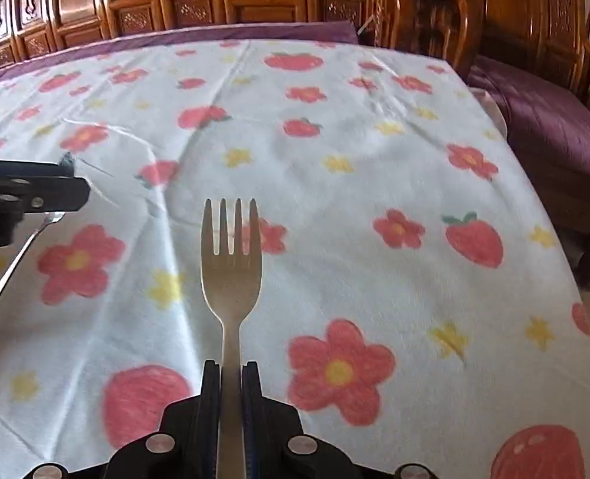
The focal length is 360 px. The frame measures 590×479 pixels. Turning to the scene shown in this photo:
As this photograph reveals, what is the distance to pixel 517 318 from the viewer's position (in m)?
0.197

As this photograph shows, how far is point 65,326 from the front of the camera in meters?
0.177

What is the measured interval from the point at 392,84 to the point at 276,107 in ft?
0.551

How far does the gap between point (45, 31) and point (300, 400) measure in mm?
1610

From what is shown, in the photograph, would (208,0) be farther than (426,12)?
Yes

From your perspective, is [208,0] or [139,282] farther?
[208,0]

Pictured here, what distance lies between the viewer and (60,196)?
0.149 m

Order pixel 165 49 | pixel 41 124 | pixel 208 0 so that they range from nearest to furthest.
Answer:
1. pixel 41 124
2. pixel 165 49
3. pixel 208 0

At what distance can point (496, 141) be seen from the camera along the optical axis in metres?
0.345

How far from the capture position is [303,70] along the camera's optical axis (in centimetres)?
43.2

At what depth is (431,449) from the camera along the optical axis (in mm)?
145

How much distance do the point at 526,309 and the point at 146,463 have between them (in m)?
0.233

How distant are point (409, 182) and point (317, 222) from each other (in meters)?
0.092

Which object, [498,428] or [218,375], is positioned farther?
[498,428]

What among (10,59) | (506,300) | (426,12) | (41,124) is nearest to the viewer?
(506,300)

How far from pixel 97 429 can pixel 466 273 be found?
9.19 inches

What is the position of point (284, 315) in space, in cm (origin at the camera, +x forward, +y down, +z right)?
(19.2, 4.1, -0.5)

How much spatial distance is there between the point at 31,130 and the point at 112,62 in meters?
0.219

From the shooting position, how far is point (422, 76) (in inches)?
17.80

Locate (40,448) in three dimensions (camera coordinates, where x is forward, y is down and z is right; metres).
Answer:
(0.127, 0.104, -0.126)

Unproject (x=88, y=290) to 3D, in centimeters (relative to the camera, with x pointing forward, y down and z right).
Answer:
(19.6, 3.0, -12.7)

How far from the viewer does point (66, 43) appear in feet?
3.506

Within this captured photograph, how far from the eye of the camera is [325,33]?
0.901 m
